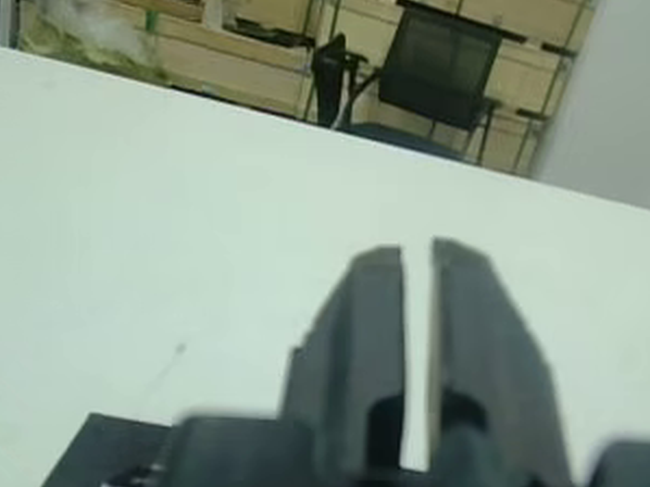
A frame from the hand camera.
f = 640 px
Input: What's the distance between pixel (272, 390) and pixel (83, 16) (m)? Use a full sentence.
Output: Pixel (272, 390) and pixel (83, 16) sit about 2.495 m from each other.
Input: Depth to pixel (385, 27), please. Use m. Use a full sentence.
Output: Pixel (385, 27) sits 2.628 m from the camera.
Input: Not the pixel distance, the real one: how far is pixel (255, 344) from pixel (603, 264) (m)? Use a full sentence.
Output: The 3D distance between pixel (255, 344) and pixel (603, 264) comes to 0.323 m.
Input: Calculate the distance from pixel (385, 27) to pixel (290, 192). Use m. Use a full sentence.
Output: The straight-line distance between pixel (385, 27) and pixel (290, 192) is 2.330 m.
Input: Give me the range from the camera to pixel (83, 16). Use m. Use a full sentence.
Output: Relative to the camera, pixel (83, 16) sits at a depth of 2.445 m.
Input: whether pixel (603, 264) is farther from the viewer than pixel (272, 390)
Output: Yep
